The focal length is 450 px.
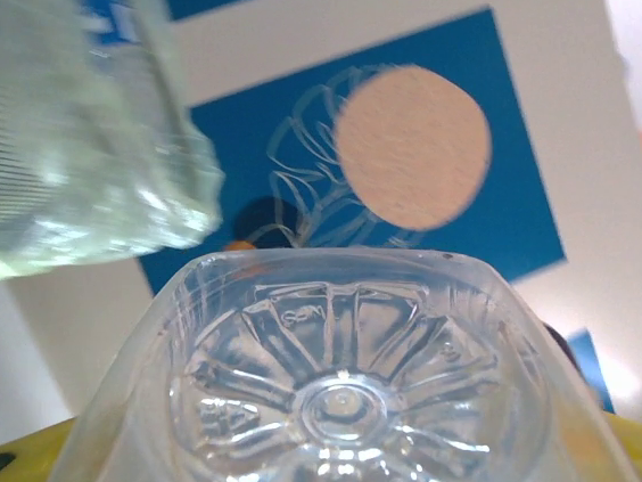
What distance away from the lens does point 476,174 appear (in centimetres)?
67.6

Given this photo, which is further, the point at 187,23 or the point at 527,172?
the point at 527,172

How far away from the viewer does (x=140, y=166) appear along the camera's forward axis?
0.186 m

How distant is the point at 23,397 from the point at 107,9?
41.3 centimetres

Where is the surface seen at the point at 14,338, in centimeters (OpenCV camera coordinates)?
(-35.1, 11.2, 51.6)

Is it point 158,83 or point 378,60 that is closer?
point 158,83

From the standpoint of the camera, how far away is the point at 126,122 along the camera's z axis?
0.570 ft

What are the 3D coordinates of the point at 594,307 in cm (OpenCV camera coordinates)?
(45.1, 10.9, 72.3)

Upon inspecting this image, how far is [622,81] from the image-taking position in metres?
0.684

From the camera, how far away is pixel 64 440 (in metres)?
0.067

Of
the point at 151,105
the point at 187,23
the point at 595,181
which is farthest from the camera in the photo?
the point at 595,181

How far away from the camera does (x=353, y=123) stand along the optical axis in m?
0.648

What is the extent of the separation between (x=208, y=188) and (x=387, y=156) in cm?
39.2

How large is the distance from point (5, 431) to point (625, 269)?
0.873 meters

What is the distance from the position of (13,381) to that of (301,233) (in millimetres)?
383

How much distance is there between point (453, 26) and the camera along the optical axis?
2.124 ft

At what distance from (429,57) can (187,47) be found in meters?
0.345

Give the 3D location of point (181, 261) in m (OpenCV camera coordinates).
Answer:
(-0.197, 0.029, 0.637)

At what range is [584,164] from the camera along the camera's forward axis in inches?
27.34

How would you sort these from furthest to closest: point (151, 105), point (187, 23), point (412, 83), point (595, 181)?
point (595, 181), point (412, 83), point (187, 23), point (151, 105)

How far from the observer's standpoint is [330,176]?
65.1 cm

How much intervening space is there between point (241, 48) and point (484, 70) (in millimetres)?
358
